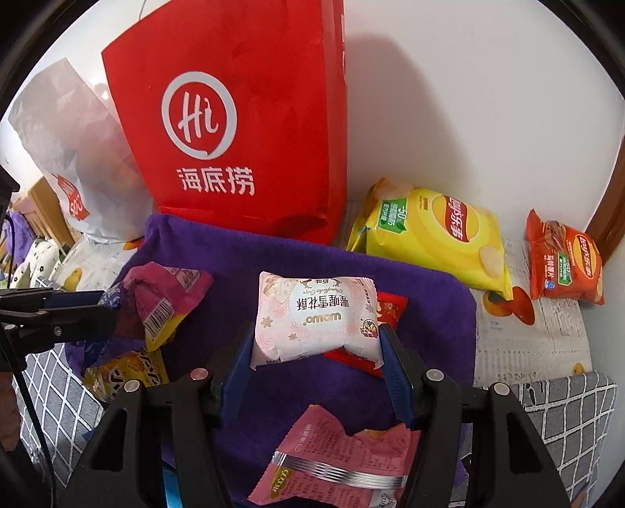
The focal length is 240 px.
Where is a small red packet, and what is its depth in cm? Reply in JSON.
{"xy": [392, 308], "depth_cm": 18.7}
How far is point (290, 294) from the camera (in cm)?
11.2
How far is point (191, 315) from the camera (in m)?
0.203
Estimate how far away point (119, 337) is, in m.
0.137
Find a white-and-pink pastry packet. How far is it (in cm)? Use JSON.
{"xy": [312, 308], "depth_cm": 10.7}
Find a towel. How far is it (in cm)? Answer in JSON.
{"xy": [429, 320], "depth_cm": 18.0}
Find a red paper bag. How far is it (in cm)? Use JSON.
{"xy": [242, 117], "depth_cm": 14.7}
